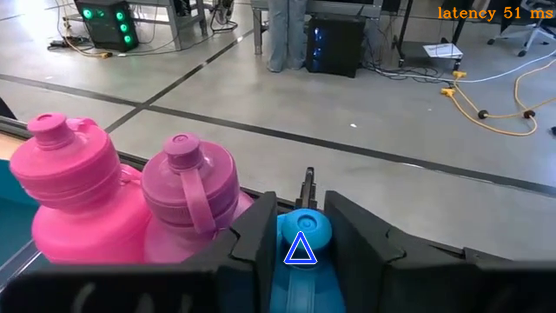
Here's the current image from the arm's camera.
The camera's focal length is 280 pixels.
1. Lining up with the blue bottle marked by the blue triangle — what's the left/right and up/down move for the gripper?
Left 0.003 meters; down 0.001 meters
